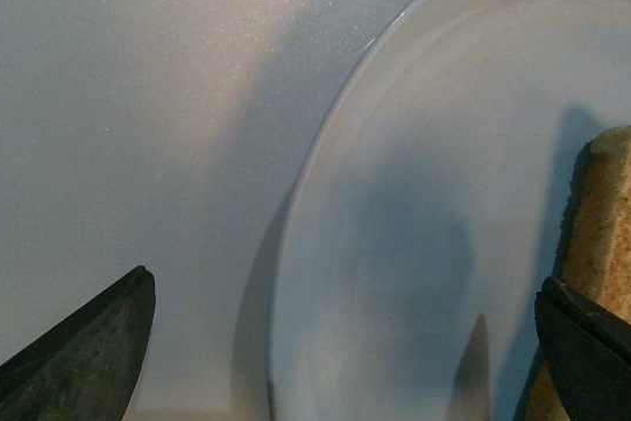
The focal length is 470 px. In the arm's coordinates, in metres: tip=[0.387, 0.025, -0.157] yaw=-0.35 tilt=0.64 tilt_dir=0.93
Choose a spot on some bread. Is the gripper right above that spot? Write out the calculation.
Bread: pixel (628, 218)
Spot straight below the gripper: (330, 282)
Offset right in the image ≈ 0.066 m
Offset up in the image ≈ 0.017 m
Image right, in the arm's axes = (cos(yaw), sin(yaw)) = (cos(-0.35), sin(-0.35)) = (0.939, -0.343)
Image up, in the arm's axes = (-sin(yaw), cos(yaw)) = (0.343, 0.939)
Move = offset right · image right + offset up · image up = 0.066 · (0.939, -0.343) + 0.017 · (0.343, 0.939) = (0.068, -0.007) m
Target = tip + move = (0.387, 0.025) + (0.068, -0.007) = (0.455, 0.018) m
Length of the move = √(0.068² + (-0.007)²) = 0.068 m
Lined up (within 0.02 m)? 0.068 ≥ 0.02, so no
